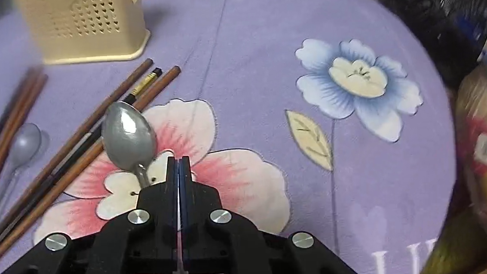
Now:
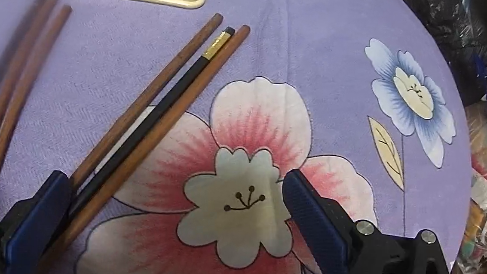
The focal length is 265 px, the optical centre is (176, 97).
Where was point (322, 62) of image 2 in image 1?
[240, 74]
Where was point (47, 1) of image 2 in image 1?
[34, 73]
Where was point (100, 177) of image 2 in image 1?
[55, 177]
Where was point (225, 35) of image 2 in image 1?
[152, 74]
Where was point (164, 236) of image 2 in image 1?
[88, 213]
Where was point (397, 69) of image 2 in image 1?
[336, 60]
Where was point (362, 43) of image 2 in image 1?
[294, 47]
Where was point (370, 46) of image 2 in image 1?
[303, 47]
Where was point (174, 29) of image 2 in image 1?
[116, 78]
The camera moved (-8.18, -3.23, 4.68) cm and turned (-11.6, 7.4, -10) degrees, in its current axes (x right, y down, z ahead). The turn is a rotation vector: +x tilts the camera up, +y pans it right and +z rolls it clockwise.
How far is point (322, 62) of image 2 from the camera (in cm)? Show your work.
Match in image 1: (240, 74)
Lens distortion: too large to triangulate
Depth ≈ 18.7 cm
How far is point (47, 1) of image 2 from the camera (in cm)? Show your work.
Match in image 1: (34, 73)
Lens distortion: too large to triangulate
Depth ≈ 20.1 cm
